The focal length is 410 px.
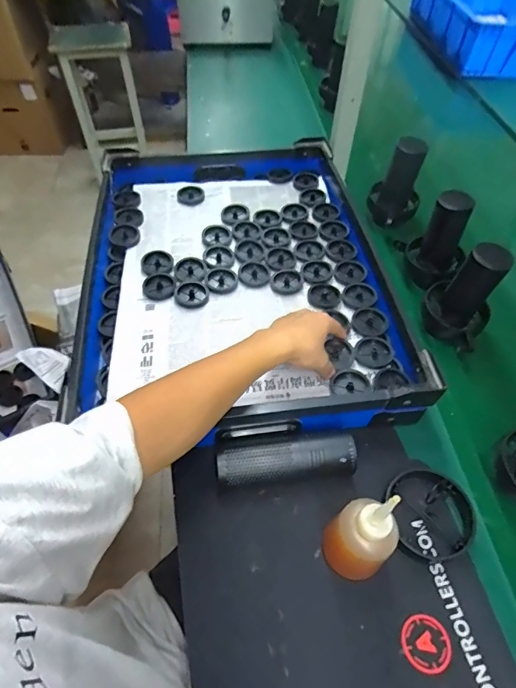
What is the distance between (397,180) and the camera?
79.8 cm

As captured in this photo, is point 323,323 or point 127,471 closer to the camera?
point 127,471

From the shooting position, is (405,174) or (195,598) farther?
(405,174)

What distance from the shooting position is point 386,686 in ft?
1.314

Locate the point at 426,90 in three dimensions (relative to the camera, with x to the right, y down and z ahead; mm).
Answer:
(667, -1001, 1636)

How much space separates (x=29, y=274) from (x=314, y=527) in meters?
1.993

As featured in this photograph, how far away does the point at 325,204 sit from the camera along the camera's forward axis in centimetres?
82.9

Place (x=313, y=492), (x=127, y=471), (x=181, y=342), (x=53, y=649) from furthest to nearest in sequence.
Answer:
(x=181, y=342)
(x=313, y=492)
(x=127, y=471)
(x=53, y=649)

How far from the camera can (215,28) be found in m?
1.428

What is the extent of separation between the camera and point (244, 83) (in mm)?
1348

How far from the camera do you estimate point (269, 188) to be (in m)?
0.882

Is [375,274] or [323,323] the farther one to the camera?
[375,274]

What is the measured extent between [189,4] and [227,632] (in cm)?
167.9

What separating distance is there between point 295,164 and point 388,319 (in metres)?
0.465

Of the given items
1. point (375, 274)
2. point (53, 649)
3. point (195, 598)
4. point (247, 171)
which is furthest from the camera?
point (247, 171)

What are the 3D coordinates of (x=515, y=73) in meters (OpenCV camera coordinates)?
(0.873, -0.914, 1.404)

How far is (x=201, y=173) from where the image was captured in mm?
912

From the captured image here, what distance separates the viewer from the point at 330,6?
1316 millimetres

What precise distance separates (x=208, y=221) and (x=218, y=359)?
1.432 feet

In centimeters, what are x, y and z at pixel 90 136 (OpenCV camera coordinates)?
(-98.8, -122.2, 244.1)

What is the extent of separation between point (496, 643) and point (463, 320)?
1.366ft

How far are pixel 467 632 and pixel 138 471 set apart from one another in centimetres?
37.4

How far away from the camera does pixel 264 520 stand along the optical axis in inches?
19.21
